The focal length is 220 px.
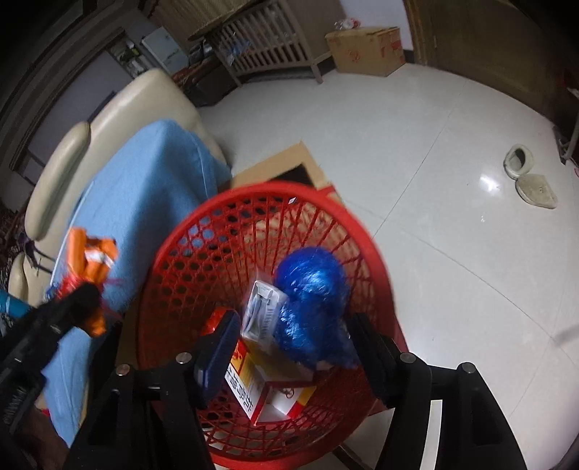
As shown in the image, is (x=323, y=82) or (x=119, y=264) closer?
(x=119, y=264)

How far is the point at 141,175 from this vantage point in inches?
9.07

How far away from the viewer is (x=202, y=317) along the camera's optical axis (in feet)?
0.827

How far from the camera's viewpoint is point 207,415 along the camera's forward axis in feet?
0.556

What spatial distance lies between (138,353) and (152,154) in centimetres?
26.2

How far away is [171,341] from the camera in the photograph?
20.8cm

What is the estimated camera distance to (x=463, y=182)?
0.657 metres

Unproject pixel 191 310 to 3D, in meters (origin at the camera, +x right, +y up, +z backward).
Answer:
(-0.120, -0.066, -0.242)

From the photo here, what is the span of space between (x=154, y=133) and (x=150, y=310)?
13.16 inches

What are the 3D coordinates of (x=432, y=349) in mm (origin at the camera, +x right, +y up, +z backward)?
(403, -274, -509)

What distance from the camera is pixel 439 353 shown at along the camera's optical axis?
496 millimetres

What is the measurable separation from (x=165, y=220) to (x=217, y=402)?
0.692ft

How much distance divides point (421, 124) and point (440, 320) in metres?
0.938

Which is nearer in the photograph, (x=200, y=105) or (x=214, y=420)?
(x=214, y=420)

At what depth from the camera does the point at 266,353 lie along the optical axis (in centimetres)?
15.7

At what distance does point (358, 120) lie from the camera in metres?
1.011

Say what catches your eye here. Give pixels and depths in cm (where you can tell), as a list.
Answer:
- sofa [119, 108]
- floor [452, 180]: 67.8 cm
- basket [253, 202]: 20.4 cm

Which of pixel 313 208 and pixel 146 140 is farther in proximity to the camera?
pixel 146 140
